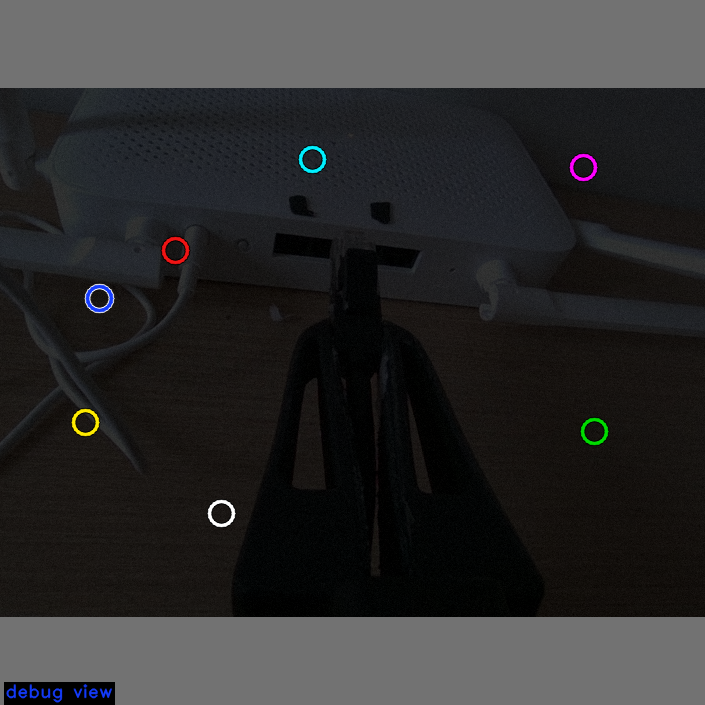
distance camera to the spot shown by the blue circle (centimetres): 17.6
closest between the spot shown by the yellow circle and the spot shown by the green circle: spot shown by the yellow circle
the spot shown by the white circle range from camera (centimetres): 14.0
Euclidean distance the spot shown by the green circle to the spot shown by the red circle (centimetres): 16.8
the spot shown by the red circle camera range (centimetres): 17.9
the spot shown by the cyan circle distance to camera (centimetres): 19.8
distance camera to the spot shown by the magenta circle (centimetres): 34.6
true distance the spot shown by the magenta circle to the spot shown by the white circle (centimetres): 32.7
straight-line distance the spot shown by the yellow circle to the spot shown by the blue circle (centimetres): 5.3
